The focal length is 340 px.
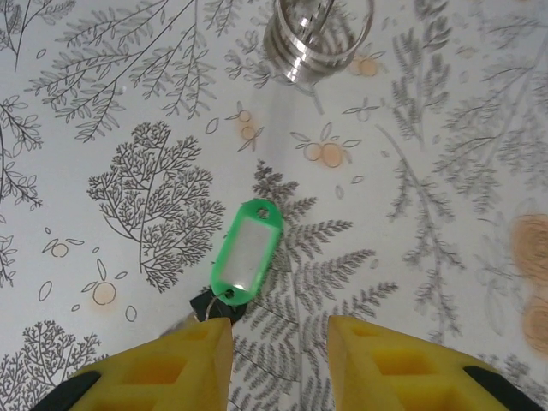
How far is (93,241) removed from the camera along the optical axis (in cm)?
14.1

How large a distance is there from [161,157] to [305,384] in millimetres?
120

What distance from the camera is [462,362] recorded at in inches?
2.52

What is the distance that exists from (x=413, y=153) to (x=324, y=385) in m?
0.12

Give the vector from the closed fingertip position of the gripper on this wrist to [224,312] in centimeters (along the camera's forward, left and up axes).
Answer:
(4.8, 2.3, -1.0)

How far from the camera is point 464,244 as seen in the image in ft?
0.57

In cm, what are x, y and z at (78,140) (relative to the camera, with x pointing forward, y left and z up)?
(14.7, 8.8, 2.9)

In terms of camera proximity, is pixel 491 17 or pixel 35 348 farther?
pixel 491 17

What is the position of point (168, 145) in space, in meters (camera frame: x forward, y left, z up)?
(0.155, 0.050, 0.027)

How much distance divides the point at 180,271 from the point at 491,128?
0.620 feet

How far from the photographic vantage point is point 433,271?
0.552ft

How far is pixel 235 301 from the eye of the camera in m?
0.14

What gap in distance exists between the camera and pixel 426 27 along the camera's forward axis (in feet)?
0.65

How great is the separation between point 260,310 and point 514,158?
0.17 metres

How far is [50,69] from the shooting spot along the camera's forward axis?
0.15 metres

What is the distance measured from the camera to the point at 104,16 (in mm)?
162

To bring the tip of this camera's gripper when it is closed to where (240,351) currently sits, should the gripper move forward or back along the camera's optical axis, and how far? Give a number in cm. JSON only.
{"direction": "forward", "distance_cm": 5.0}

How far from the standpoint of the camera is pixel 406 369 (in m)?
0.07

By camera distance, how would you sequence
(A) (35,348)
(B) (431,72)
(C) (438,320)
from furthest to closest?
(B) (431,72), (C) (438,320), (A) (35,348)

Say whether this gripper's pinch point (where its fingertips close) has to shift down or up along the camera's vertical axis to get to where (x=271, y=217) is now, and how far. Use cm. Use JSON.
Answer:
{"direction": "up", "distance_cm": 3.0}

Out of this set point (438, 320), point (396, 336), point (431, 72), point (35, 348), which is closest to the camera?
point (396, 336)

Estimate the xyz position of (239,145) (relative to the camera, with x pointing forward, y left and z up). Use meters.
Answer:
(0.162, 0.018, 0.029)

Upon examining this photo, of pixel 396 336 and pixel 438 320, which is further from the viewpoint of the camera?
pixel 438 320

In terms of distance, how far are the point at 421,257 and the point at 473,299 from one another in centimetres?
3.5

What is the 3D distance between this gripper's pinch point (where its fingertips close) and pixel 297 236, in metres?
0.07

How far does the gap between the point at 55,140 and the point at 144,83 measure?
1.86 inches
